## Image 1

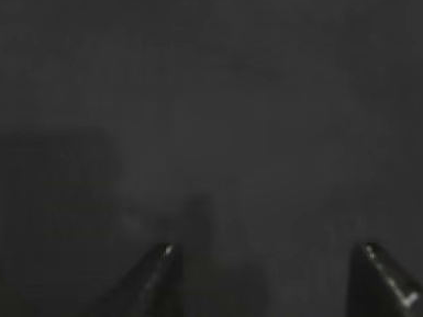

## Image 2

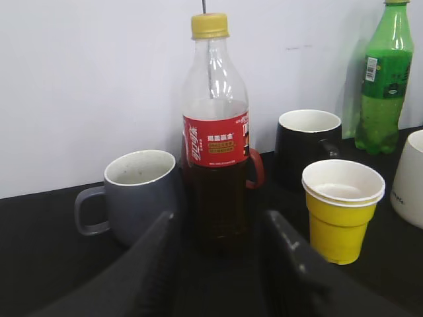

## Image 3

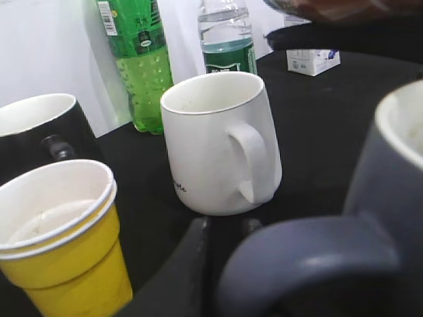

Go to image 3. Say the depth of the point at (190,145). Approximately 10.6 in.
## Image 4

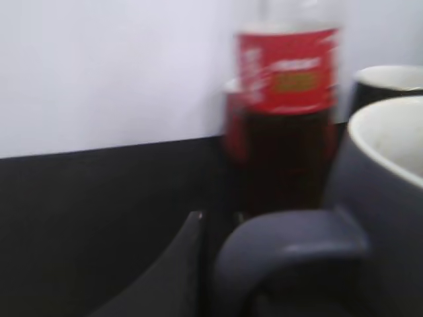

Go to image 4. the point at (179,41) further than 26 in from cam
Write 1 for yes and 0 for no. 0
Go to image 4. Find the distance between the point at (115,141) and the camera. Looks like 15.6 in.
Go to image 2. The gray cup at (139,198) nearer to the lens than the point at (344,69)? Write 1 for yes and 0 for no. 1
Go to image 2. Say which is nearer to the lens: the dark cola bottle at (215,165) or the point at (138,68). The closer one is the dark cola bottle at (215,165).
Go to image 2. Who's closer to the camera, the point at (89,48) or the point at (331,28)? The point at (89,48) is nearer the lens.
